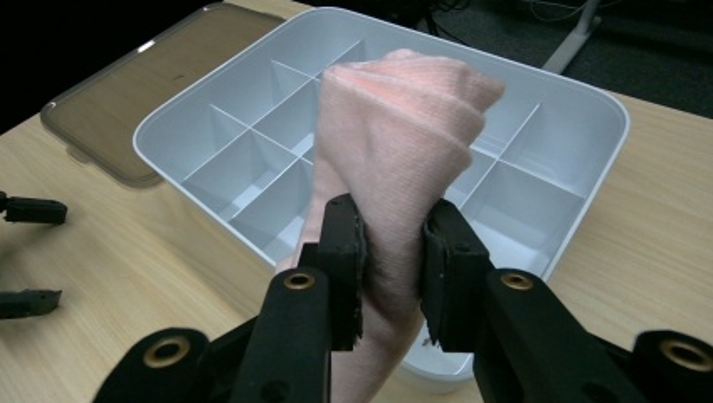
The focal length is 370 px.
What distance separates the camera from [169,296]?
28.9 centimetres

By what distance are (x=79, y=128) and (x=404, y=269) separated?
486 mm

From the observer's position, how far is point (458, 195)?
0.311 metres

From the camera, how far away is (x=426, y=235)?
86mm

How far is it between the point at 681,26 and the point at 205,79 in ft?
6.541

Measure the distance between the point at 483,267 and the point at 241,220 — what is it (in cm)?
22.1

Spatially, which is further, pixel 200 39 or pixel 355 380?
pixel 200 39

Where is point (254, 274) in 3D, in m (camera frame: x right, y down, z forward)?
(-0.081, 0.059, 0.292)

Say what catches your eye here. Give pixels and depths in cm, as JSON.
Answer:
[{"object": "white divided box", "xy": [545, 202], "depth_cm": 26.0}, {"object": "folded pink cloth", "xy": [394, 143], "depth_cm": 8.3}]

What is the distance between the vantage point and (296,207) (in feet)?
1.014

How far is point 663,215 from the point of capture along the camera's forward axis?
28.5 cm

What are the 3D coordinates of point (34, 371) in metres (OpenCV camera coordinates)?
(-0.234, 0.124, 0.265)

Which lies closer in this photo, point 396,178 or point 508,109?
point 396,178

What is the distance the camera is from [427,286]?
86 millimetres

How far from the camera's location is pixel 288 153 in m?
0.291

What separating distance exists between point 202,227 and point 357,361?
263 millimetres

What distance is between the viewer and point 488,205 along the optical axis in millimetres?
300
